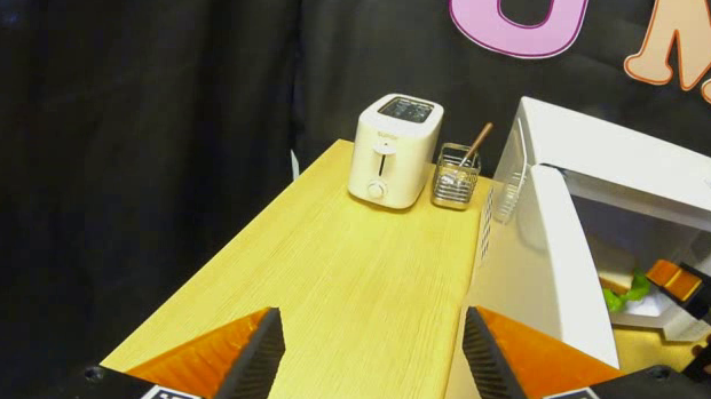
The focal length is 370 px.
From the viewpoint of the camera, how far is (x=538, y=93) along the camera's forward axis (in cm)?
65.7

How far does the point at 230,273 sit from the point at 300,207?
0.618 ft

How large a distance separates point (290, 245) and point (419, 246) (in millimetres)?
193

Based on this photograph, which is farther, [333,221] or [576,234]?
[333,221]

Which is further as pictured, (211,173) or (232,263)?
(211,173)

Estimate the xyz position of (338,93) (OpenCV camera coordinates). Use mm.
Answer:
(-41, -274, 801)

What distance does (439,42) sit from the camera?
69.1cm

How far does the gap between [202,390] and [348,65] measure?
78.9cm

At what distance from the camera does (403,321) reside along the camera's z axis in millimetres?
423

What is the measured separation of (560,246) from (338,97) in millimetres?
696

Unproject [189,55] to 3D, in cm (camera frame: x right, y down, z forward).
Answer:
(-28.0, -26.0, 51.7)

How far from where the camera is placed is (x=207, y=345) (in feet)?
0.36

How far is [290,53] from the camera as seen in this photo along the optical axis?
742 millimetres

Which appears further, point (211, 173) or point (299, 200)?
point (211, 173)

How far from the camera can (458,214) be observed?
2.096ft

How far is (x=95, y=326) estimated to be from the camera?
0.53 meters

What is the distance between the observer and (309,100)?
815 millimetres

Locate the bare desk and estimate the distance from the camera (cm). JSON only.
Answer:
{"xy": [332, 286], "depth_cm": 45.9}

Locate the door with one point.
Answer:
(550,269)
